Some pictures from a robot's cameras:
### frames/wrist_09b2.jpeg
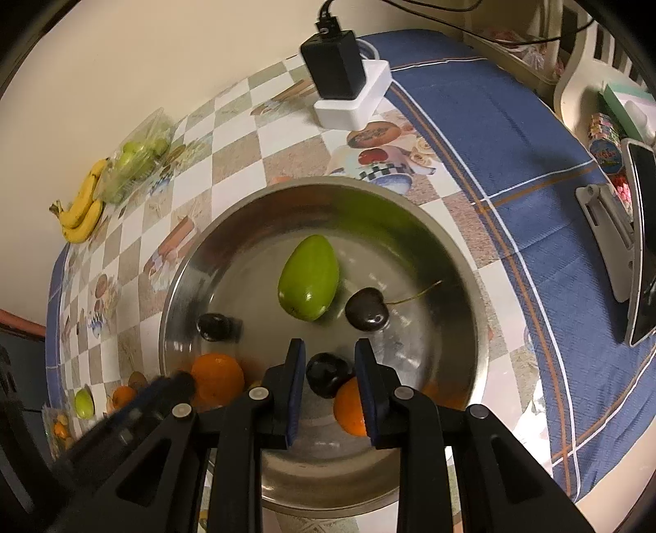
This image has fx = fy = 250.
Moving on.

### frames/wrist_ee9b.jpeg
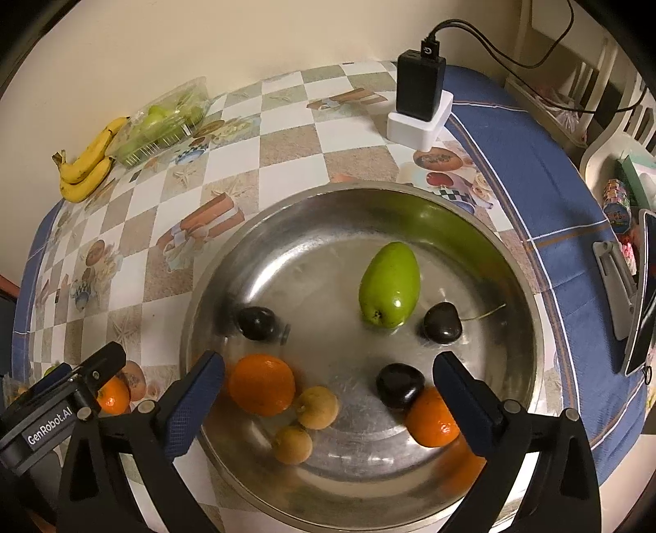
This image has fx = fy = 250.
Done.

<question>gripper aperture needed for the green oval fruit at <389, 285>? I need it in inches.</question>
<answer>Approx. 1.4 in</answer>
